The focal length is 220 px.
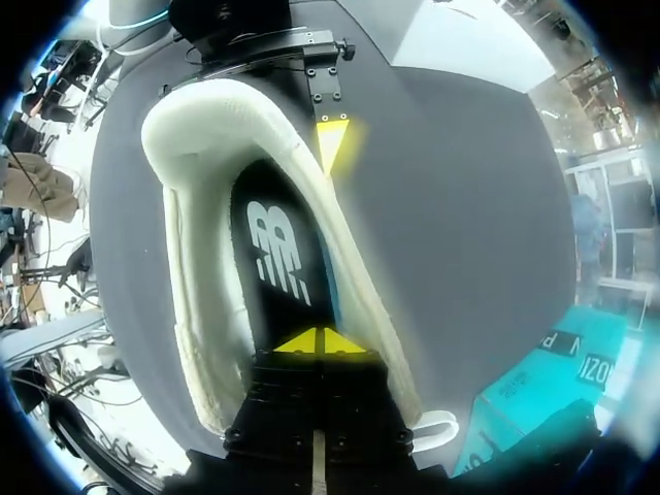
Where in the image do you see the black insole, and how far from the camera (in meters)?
(278, 257), 0.110 meters

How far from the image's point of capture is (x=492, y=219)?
0.165m

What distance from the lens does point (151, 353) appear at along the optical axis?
0.503 ft

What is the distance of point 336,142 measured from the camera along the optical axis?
119 mm

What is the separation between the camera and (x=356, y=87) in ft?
0.516

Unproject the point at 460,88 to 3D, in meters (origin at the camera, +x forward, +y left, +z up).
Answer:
(0.161, -0.160, 0.188)

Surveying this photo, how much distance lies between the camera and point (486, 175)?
164mm

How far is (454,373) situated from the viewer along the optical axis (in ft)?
0.546

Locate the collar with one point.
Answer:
(170, 133)

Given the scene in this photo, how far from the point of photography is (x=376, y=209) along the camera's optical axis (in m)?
0.160

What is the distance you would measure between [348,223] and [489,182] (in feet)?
0.514

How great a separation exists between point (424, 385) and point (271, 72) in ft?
1.101

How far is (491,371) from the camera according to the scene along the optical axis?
0.556ft

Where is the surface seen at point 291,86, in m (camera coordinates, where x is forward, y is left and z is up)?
(0.155, 0.029, 0.148)

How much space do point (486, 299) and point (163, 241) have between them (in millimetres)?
305

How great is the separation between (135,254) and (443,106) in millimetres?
338
